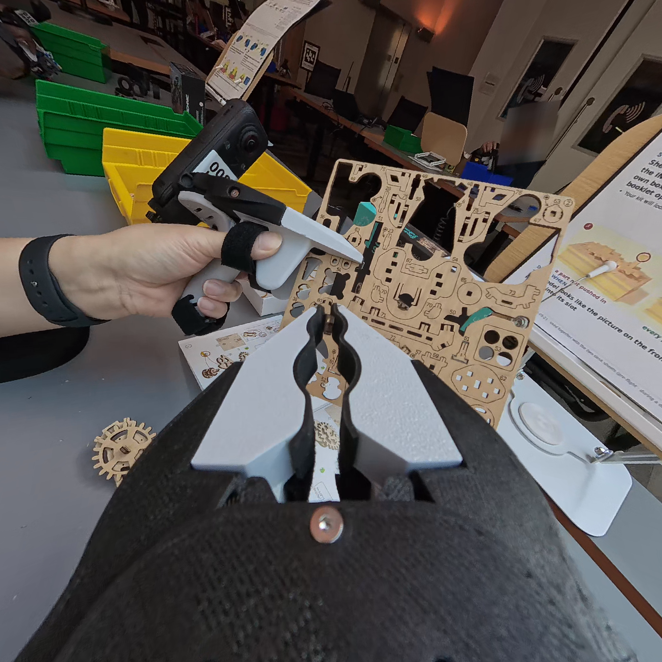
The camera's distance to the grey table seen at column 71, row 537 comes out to 19 cm.
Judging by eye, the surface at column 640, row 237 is 26 cm from the camera.
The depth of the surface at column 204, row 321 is 22 cm.
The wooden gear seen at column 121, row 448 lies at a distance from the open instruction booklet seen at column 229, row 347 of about 14 cm.
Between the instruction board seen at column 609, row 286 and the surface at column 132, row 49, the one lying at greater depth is the surface at column 132, row 49.
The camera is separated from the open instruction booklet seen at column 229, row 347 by 34 cm.
